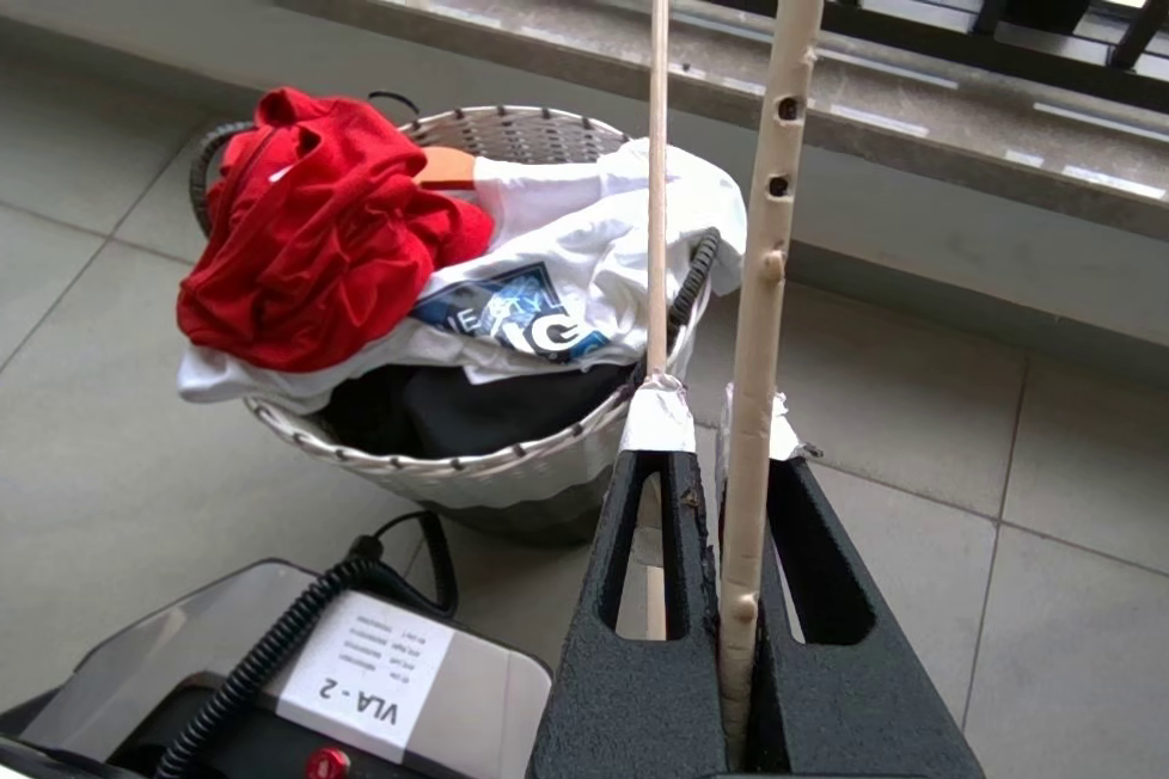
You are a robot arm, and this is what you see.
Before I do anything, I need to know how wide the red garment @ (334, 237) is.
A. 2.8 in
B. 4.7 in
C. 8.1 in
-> C. 8.1 in
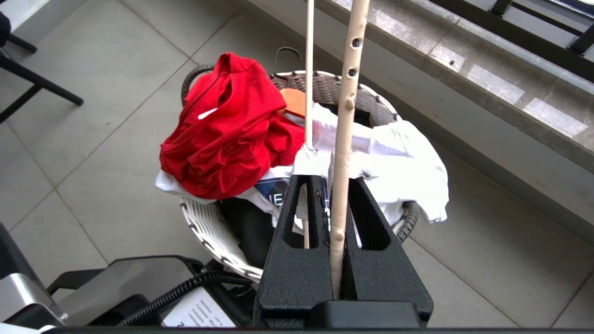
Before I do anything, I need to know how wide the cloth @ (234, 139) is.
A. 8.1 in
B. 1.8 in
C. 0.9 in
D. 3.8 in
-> A. 8.1 in
